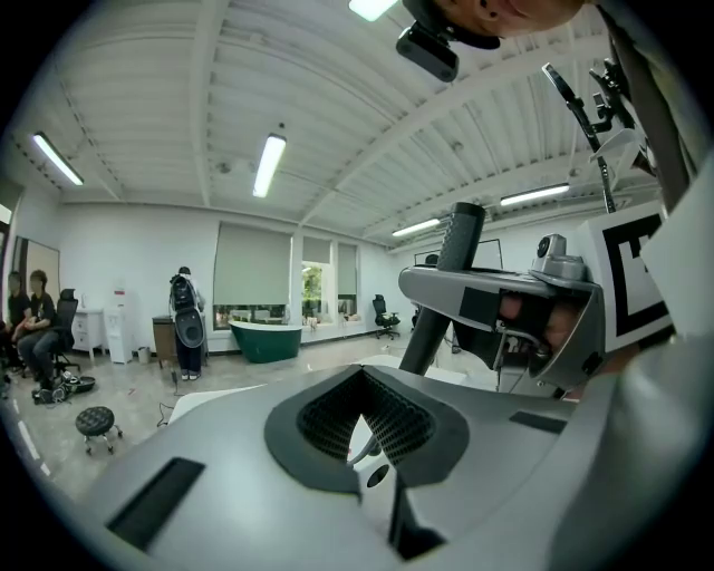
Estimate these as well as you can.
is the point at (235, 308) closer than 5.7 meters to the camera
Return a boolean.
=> True
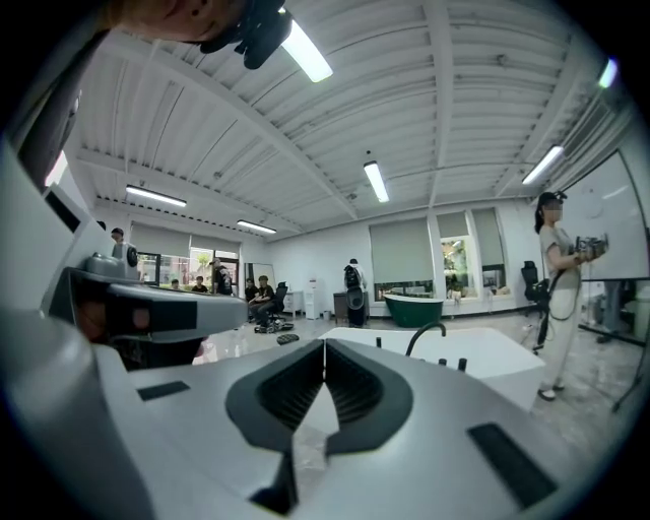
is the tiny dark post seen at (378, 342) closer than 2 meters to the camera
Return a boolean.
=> True
